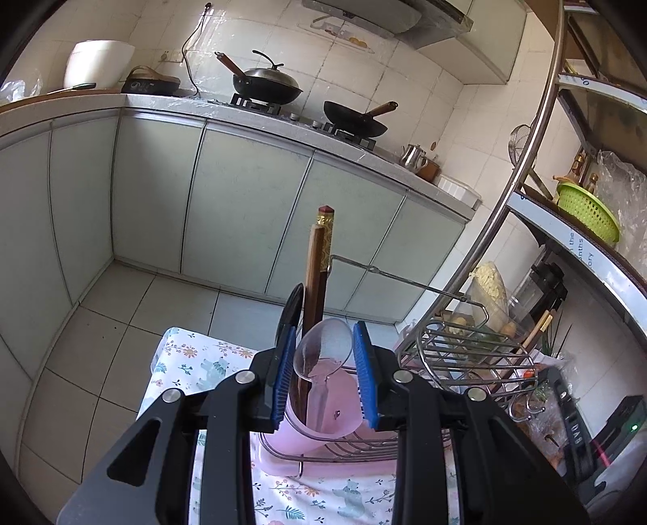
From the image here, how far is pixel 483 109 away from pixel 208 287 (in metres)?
1.699

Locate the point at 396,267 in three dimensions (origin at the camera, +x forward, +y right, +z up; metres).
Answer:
(1.106, 0.331, -0.004)

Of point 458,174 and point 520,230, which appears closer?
point 520,230

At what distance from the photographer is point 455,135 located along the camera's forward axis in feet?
3.830

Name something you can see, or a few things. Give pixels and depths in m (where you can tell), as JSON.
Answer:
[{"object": "pink utensil cup", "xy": [332, 416]}, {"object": "wire dish rack", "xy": [457, 355]}, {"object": "clear plastic spoon", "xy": [322, 352]}, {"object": "floral cloth", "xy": [202, 364], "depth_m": 0.291}, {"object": "green basket", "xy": [586, 210]}, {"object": "metal shelf post", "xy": [518, 174], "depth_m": 0.423}]

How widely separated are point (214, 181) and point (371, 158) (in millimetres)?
554

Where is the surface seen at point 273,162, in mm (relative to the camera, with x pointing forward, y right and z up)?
(780, -171, 349)

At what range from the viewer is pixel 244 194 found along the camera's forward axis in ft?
2.707

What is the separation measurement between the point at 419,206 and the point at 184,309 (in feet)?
3.461

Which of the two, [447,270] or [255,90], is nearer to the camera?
[255,90]

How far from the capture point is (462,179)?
3.575 feet

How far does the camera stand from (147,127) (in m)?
0.608

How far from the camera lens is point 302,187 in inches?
33.30

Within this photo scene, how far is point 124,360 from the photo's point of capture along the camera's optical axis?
1.953 ft

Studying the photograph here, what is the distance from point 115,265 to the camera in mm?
868

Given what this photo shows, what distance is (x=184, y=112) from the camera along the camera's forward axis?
613mm

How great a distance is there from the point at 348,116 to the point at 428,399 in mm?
1066

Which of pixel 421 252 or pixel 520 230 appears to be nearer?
pixel 520 230
